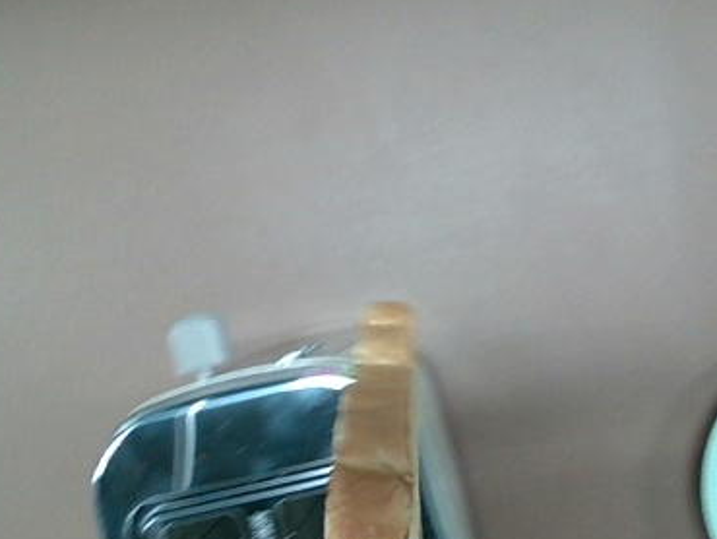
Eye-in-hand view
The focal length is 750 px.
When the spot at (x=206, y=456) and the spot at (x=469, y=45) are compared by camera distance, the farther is the spot at (x=469, y=45).
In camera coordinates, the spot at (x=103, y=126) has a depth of 52.1 centimeters.
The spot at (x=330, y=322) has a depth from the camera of 50.2 centimeters.
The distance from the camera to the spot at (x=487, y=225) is 49.0 centimeters.
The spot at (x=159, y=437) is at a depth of 32.4 centimeters.
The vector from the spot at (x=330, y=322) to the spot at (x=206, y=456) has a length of 19.2 centimeters.
